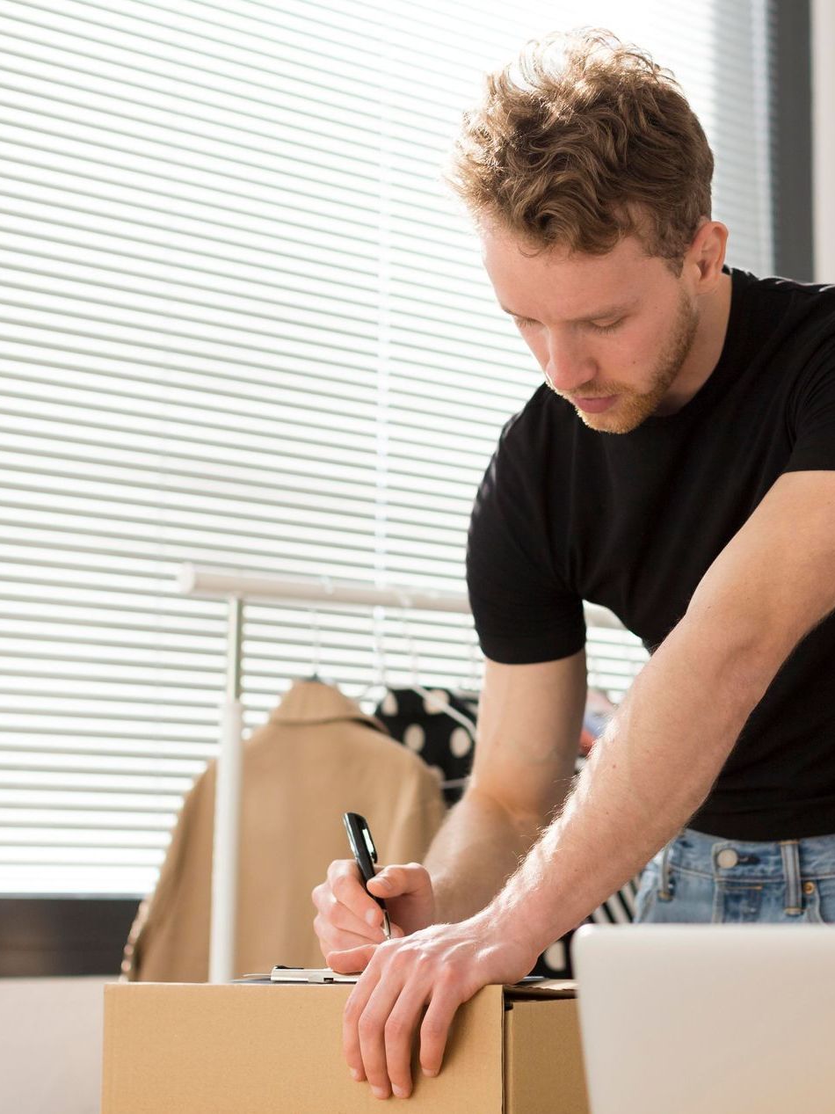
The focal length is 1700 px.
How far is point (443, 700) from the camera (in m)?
2.096
